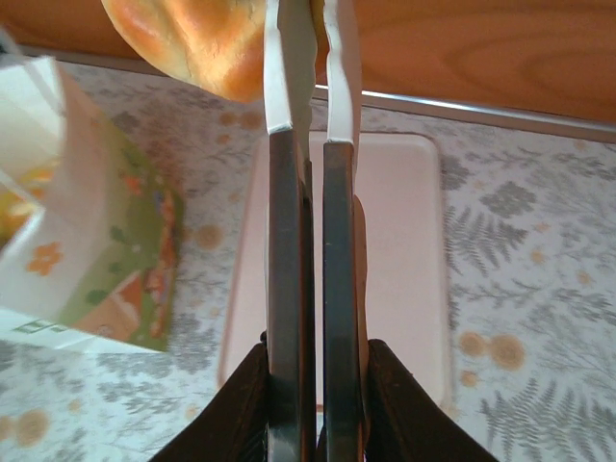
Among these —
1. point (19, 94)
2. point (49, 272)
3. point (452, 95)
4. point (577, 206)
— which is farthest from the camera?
point (452, 95)

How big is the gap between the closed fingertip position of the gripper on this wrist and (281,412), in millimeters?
22

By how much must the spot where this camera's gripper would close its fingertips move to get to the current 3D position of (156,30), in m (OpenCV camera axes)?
(-0.052, -0.098, 0.025)

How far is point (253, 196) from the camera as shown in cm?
53.6

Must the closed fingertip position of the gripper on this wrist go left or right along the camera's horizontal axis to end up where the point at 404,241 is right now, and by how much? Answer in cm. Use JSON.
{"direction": "right", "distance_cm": 12.4}

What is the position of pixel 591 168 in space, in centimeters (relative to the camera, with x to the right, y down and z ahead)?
(39.5, -9.2, 51.9)

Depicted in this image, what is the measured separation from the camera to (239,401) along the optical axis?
2.48 inches

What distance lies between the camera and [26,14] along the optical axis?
64.8 centimetres

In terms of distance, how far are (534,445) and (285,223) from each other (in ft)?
1.51

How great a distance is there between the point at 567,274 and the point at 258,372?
51.5cm

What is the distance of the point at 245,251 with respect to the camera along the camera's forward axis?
19.86 inches

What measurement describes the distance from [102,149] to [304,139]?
295mm

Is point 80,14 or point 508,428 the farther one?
point 80,14

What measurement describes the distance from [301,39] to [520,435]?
46.7 centimetres

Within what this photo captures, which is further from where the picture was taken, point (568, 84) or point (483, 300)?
point (568, 84)

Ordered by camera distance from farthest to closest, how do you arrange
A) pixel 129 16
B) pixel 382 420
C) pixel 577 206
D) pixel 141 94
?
pixel 141 94, pixel 577 206, pixel 129 16, pixel 382 420

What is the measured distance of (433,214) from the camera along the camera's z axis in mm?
507

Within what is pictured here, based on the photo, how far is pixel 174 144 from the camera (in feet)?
1.91

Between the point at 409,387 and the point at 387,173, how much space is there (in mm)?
491

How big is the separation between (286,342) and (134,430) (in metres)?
0.45

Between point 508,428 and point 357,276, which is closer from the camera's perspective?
point 357,276

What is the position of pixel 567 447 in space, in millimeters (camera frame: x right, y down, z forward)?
(276, 227, 397)

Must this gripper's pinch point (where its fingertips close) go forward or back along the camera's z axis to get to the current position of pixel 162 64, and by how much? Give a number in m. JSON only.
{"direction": "forward", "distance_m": 0.031}

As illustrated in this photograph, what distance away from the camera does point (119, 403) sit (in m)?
0.44

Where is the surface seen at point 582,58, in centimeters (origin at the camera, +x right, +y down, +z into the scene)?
(35.8, -23.1, 48.5)

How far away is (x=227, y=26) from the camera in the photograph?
12.1cm

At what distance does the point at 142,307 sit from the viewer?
401 millimetres
